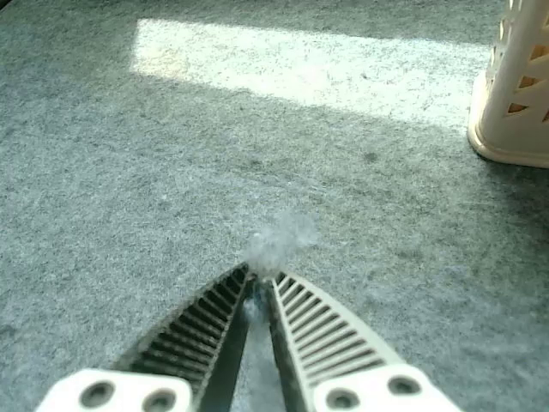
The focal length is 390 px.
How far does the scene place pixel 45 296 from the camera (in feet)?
0.69

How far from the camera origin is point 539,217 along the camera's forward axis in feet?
0.61

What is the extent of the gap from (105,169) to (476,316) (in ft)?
0.75

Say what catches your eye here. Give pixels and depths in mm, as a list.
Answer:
- grey carpet (129, 172): 251 mm

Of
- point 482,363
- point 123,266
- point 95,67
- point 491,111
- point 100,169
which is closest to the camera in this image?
point 482,363

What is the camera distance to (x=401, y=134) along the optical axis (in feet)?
0.75

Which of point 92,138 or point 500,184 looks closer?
point 500,184

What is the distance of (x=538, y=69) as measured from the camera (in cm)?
16.1

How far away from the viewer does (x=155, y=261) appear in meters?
0.21

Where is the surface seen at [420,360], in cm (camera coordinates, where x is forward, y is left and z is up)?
(16.4, -6.2, -6.5)

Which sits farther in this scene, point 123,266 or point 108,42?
point 108,42

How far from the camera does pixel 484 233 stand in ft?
0.61

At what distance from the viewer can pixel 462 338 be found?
165 mm

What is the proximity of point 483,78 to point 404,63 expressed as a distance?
50 millimetres

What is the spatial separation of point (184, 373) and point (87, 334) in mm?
138

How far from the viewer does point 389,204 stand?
204 mm

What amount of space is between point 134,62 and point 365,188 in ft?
0.72

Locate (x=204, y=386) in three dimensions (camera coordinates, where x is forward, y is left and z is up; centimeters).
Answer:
(8.0, 1.4, -3.7)
